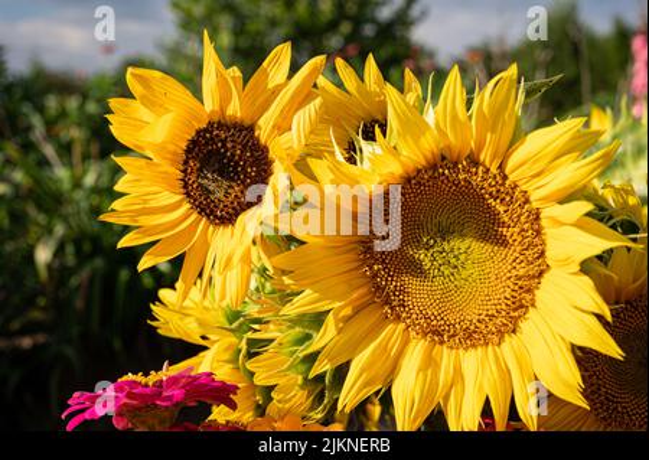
1. What's the camera's distance to the yellow petal at (495, 118) in inches? Return JSON.
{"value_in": 24.8}
2. From this vantage point, how far off is the sunflower at (460, 261) in inches? Return JSON.
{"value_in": 26.6}
3. Please tell me the depth of the pink zinnia flower at (149, 400) as seen from the camera. Answer in inches. Return JSON.
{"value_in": 23.7}
4. distance camera the smaller sunflower at (205, 163)
Answer in inches. Return JSON.
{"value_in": 27.2}
5. Give me the depth of the pollen disc florets at (460, 255). Answer in inches. Return JSON.
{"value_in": 26.7}
6. The green leaf at (540, 87): less than 48 in from camera? Return JSON.
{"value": true}
